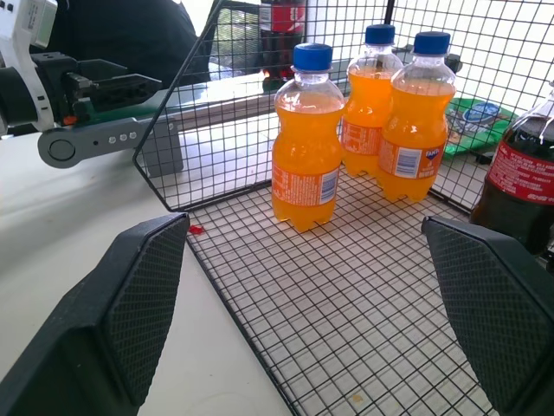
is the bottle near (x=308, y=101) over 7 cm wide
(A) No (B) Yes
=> A
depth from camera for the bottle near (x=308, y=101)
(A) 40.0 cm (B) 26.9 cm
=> B
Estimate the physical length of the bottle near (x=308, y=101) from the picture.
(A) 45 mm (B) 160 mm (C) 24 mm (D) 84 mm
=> B
